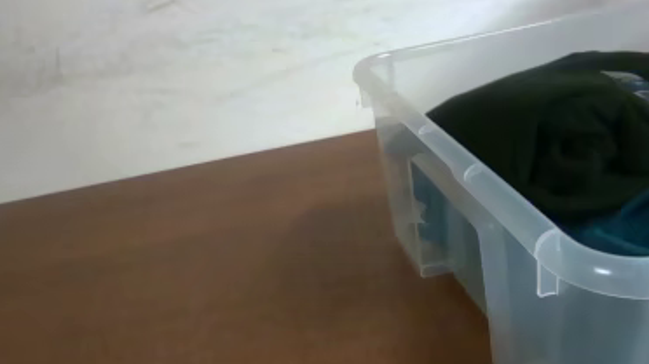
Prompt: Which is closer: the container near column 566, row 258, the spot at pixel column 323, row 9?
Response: The container near column 566, row 258.

